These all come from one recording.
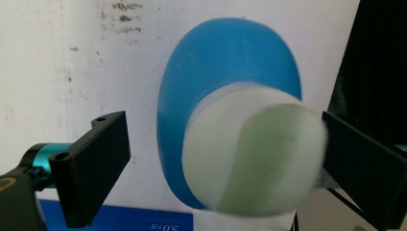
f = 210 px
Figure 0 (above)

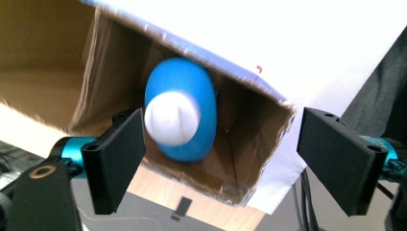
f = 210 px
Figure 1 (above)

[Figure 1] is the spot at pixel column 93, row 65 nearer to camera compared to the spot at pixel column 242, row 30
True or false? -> True.
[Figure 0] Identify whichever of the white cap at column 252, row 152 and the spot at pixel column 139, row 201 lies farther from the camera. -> When the white cap at column 252, row 152 and the spot at pixel column 139, row 201 are compared by camera distance, the farther is the spot at pixel column 139, row 201.
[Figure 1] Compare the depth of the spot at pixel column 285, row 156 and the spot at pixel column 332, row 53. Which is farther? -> Between the spot at pixel column 332, row 53 and the spot at pixel column 285, row 156, the one that lies farther from the camera is the spot at pixel column 285, row 156.
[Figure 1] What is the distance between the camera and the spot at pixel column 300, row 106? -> The image puts the spot at pixel column 300, row 106 at a depth of 12.4 inches.
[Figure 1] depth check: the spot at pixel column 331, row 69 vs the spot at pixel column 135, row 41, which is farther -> Of the two, the spot at pixel column 331, row 69 and the spot at pixel column 135, row 41, the farther is the spot at pixel column 331, row 69.
